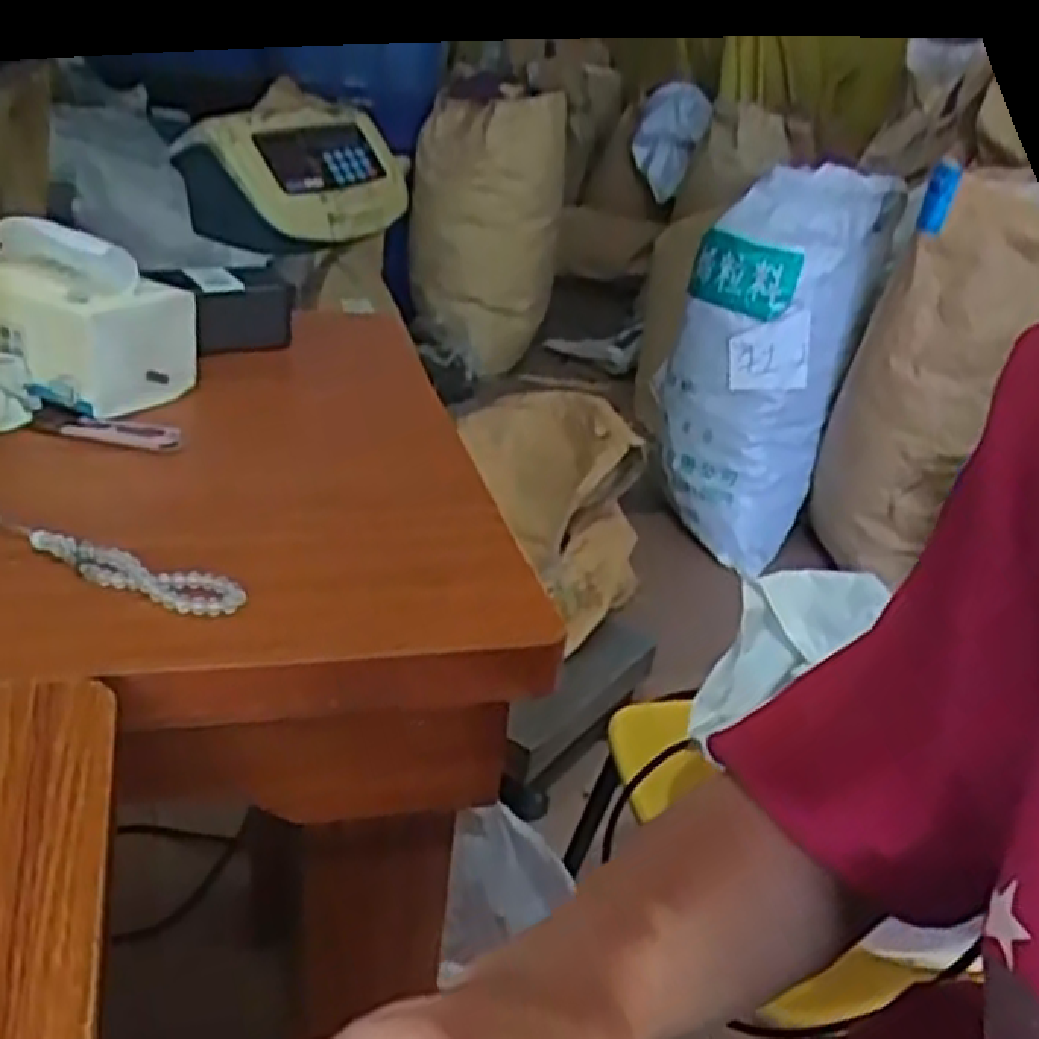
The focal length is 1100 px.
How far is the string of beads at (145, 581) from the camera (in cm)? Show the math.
Opposite edges: (28, 543), (246, 601)
Physical span ~ 10.5 cm
Span in pixels = sqrt((246 - 28)**2 + (601 - 543)**2) = 226 px
Depth = focal length * physical span / span in pixels = 1100 * 10.5 / 226 = 51.1 cm
